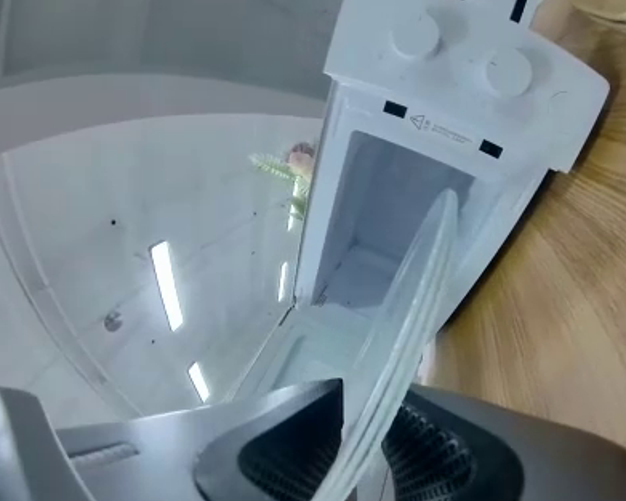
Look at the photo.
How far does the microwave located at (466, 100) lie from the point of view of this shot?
15.3 centimeters

